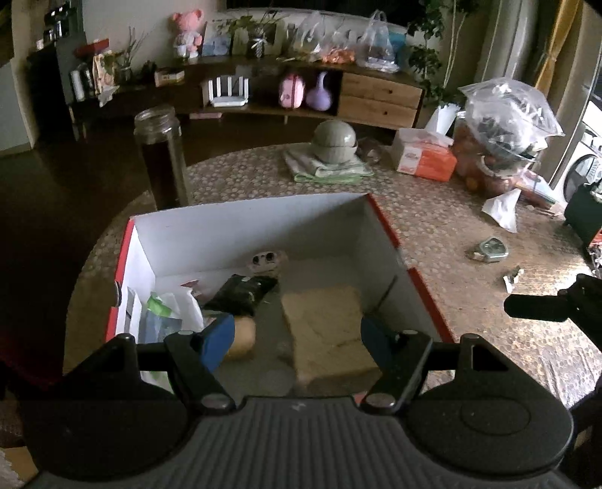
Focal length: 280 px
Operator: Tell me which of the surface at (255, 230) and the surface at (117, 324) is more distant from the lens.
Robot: surface at (255, 230)
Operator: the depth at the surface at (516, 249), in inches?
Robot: 17.7
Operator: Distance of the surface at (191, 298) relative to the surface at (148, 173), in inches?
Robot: 8.6
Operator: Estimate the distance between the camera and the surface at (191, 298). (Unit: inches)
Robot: 9.7
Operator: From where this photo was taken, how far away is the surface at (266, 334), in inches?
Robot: 11.9
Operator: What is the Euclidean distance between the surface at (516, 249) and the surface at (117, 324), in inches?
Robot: 25.6
